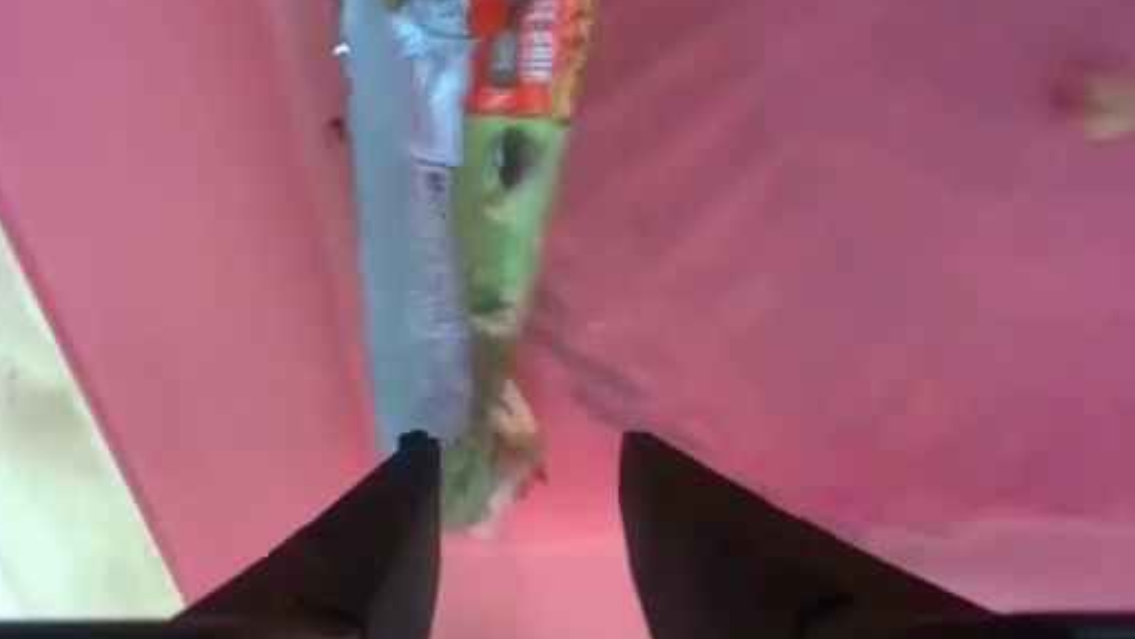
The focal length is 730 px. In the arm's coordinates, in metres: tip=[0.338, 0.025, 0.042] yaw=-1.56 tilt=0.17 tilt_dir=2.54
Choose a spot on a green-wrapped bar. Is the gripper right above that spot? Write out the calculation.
Green-wrapped bar: pixel (493, 198)
Spot straight below the gripper: (552, 336)
Error right in the image ≈ -0.009 m
Error up in the image ≈ 0.040 m
Image right, in the arm's axes = (cos(yaw), sin(yaw)) = (cos(-1.56), sin(-1.56)) = (0.011, -1.000)
Image up, in the arm's axes = (-sin(yaw), cos(yaw)) = (1.000, 0.011)
Move = error right × image right + error up × image up = -0.009 × (0.011, -1.000) + 0.040 × (1.000, 0.011) = (0.040, 0.009) m
New position = tip + move = (0.338, 0.025) + (0.040, 0.009) = (0.378, 0.034) m
Length of the move = √(0.040² + 0.009²) = 0.041 m
Lined up (within 0.02 m)? 0.041 ≥ 0.02, so no
